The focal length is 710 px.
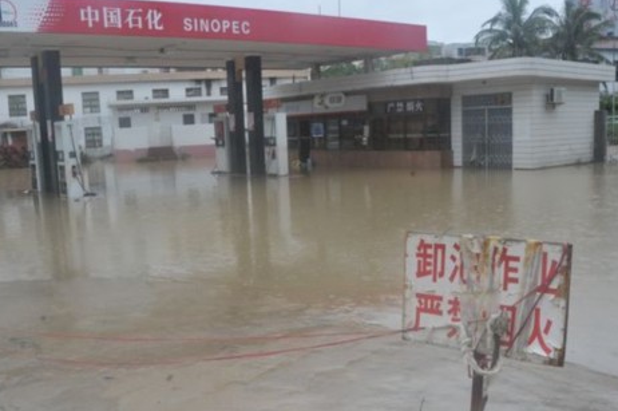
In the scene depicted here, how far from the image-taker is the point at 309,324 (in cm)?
617

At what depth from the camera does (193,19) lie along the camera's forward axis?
60.0ft

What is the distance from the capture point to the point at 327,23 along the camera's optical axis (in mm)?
20786

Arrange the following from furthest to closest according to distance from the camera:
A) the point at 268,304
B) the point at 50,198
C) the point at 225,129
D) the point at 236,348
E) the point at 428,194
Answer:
the point at 225,129 > the point at 50,198 > the point at 428,194 > the point at 268,304 > the point at 236,348

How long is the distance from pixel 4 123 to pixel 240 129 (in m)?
27.5

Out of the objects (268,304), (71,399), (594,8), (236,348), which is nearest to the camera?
(71,399)

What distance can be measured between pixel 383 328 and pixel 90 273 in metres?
4.45

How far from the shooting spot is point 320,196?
16929mm

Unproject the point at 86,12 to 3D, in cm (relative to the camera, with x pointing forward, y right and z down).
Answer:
(1669, -525, -454)

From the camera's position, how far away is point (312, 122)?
2920 centimetres

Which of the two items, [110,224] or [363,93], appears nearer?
[110,224]

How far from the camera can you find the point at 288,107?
97.6 feet

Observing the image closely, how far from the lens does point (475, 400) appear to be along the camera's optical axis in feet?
8.95

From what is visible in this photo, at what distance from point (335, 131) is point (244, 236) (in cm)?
1735

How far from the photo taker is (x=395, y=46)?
75.0ft

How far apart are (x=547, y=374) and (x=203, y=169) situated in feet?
88.8

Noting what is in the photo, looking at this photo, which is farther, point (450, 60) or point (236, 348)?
point (450, 60)

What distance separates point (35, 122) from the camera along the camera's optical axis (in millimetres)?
20942

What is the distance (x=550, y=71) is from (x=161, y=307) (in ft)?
58.7

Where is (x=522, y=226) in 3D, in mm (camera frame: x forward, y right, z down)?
(10987, 3269, 331)

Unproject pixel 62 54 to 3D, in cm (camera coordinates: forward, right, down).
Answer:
(2123, -742, -455)

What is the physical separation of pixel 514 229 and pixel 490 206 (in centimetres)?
280
